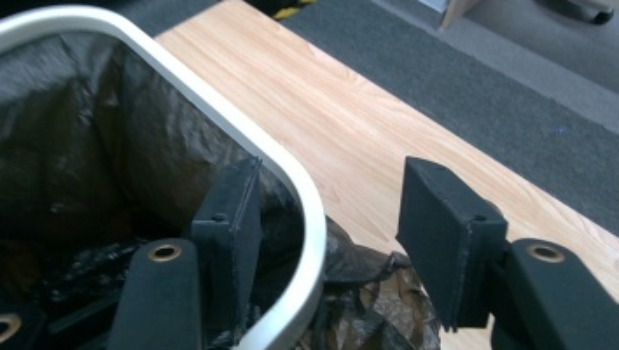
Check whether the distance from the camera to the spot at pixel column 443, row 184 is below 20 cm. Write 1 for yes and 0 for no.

1

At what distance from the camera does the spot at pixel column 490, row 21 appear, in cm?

162.6 cm

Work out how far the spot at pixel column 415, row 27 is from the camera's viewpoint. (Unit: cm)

159.8 cm

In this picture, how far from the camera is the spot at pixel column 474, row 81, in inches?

56.4 in

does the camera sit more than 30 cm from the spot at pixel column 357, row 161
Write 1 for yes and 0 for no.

1

